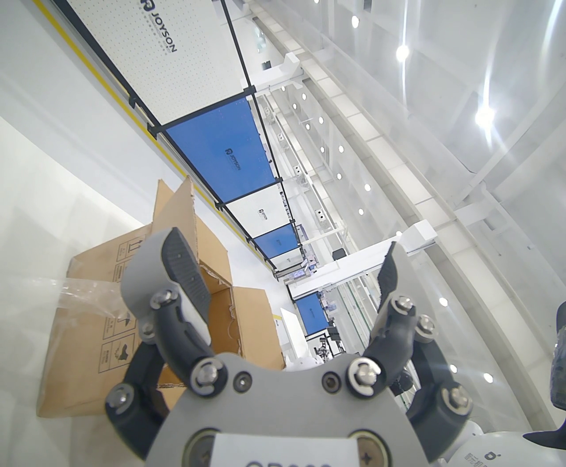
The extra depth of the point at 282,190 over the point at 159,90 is 1.83 meters.
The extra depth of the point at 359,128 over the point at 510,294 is 2.40 meters.
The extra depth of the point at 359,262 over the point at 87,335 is 7.10 meters.
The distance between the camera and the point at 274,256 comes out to 5.96 meters.
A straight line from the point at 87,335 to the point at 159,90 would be 2.40 meters long.
